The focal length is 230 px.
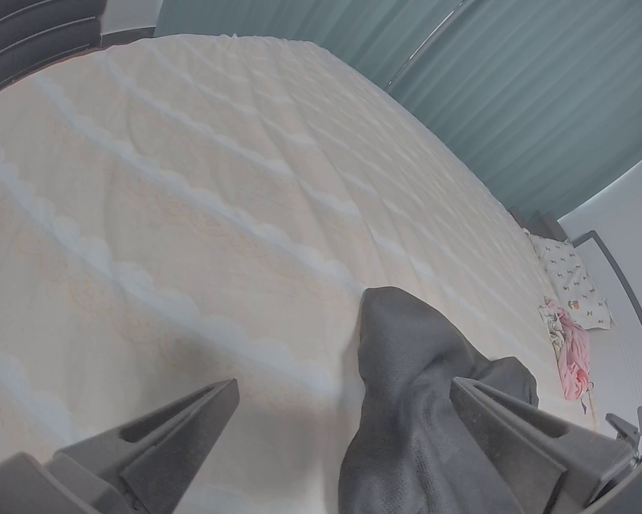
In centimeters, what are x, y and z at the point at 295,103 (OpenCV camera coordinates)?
(-4.1, -22.4, 30.5)

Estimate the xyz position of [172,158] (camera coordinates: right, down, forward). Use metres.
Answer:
(-0.118, -0.078, 0.160)

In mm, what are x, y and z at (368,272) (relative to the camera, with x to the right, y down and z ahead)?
(40, 13, 193)

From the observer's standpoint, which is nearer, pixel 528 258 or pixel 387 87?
pixel 528 258

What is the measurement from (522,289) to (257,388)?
681 mm

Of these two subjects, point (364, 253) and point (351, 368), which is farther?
point (364, 253)

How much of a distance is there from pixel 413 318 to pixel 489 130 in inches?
63.70

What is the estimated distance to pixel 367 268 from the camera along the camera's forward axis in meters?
0.195

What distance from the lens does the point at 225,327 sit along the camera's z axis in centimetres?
11.7

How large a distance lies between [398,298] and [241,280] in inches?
4.24

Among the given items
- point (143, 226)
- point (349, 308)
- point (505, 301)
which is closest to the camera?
point (143, 226)

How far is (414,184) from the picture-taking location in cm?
38.3

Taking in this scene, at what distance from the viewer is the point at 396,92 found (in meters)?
1.153

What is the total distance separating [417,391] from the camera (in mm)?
123

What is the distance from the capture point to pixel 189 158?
169 millimetres

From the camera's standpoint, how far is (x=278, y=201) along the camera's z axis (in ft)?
0.616

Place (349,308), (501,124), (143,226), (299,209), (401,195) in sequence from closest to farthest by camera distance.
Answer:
(143,226)
(349,308)
(299,209)
(401,195)
(501,124)

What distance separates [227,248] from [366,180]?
20.6cm

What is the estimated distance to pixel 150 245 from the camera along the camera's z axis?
0.388 ft

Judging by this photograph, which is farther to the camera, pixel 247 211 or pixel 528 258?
pixel 528 258

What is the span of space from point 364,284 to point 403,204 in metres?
0.178

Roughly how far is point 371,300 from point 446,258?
196 millimetres

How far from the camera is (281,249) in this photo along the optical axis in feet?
0.533
